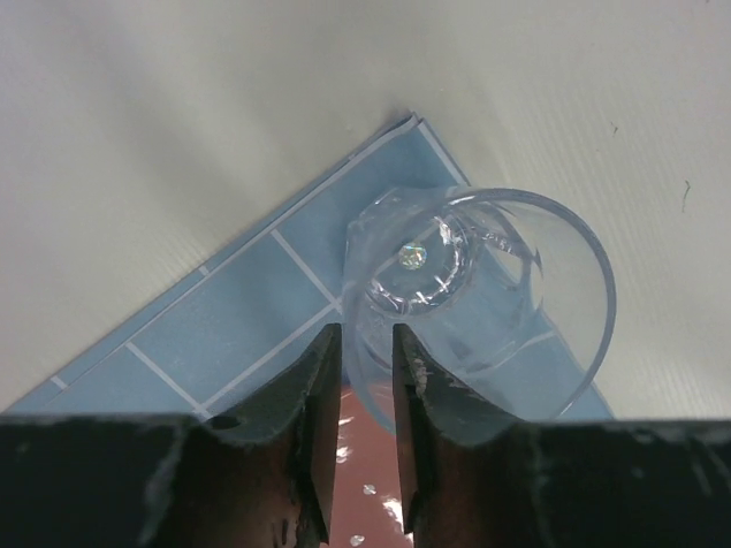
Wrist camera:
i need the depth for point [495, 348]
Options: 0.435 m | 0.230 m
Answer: 0.230 m
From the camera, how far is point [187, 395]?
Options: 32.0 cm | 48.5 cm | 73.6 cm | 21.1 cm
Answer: 21.1 cm
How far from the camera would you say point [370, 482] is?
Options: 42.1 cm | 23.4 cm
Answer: 23.4 cm
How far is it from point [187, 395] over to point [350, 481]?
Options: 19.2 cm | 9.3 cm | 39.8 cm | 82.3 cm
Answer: 9.3 cm
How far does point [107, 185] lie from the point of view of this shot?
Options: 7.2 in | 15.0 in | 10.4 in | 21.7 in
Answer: 7.2 in
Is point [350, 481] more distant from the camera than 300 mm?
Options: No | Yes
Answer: No
